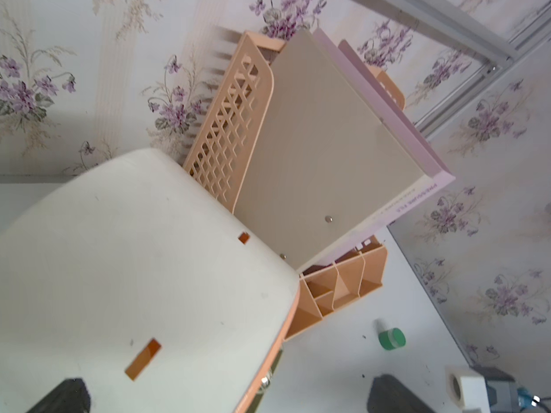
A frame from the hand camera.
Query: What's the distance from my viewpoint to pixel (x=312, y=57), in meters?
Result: 0.390 meters.
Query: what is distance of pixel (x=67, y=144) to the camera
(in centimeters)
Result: 41.3 centimeters.
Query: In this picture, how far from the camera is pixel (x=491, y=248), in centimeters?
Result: 79.3 centimeters.
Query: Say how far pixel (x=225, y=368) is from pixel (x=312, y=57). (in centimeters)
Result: 35.0 centimeters.
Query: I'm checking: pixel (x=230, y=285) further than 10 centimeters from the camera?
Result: Yep.
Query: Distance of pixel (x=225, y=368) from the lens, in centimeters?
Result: 16.9 centimeters.
